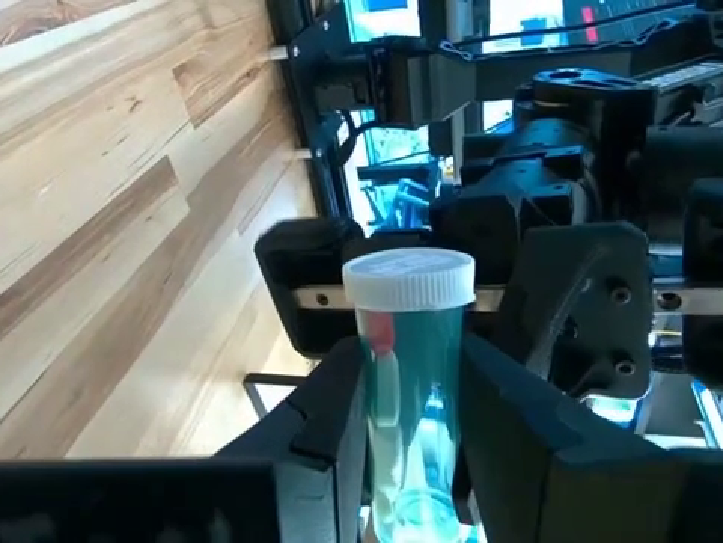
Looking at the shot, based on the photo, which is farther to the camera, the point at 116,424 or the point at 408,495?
the point at 116,424

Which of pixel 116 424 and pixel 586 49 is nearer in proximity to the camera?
pixel 116 424

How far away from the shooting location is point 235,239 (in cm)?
41.4

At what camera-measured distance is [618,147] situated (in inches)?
9.78

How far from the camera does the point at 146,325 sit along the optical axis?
12.15 inches

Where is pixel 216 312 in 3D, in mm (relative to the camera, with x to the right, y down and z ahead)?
(-115, 33, 387)

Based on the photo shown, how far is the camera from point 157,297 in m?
0.32

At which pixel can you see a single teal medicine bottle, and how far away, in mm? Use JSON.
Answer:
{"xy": [405, 383], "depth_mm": 93}

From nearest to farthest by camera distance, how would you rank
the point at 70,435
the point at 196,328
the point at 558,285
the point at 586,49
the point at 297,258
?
1. the point at 558,285
2. the point at 297,258
3. the point at 70,435
4. the point at 196,328
5. the point at 586,49

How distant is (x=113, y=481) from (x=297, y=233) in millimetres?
173

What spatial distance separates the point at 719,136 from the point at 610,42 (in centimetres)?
26.8

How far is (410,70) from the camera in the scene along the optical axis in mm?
461

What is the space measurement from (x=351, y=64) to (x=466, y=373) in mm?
464

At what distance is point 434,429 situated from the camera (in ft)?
0.31

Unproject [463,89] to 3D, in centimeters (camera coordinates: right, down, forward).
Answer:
(9.9, -17.7, 47.4)

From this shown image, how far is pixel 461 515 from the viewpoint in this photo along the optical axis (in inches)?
3.97

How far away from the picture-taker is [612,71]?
0.43m

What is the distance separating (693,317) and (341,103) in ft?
1.42
